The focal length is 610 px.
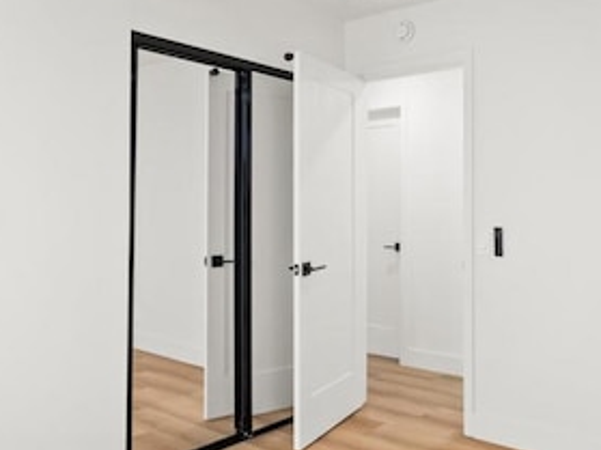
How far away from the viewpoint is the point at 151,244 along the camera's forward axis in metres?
3.94

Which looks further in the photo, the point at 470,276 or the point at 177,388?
the point at 177,388

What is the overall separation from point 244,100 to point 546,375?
2.32 meters

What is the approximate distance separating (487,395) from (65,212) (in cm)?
241

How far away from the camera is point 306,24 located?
154 inches

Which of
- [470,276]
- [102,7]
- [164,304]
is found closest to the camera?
[102,7]

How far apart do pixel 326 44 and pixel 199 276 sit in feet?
5.66

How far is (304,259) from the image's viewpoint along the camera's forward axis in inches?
133

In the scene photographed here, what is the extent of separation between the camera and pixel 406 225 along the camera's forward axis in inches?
203

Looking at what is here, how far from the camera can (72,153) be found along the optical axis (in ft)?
9.45

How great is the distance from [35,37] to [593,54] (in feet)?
8.62

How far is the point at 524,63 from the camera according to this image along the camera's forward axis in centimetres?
325

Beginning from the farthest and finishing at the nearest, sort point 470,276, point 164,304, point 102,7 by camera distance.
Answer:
point 164,304, point 470,276, point 102,7

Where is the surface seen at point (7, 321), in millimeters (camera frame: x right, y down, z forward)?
(-1172, 396, 2700)

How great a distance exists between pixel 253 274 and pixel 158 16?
1.52m

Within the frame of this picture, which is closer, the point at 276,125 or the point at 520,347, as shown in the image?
the point at 520,347

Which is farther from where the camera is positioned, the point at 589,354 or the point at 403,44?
the point at 403,44

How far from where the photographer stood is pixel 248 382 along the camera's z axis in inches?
144

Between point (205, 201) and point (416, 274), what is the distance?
2.04m

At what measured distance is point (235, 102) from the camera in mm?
3706

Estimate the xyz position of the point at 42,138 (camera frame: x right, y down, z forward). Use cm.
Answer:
(-108, -37, 278)

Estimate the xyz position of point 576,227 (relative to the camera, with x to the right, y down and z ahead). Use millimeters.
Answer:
(1467, 11, 3066)

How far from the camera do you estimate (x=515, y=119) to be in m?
3.29
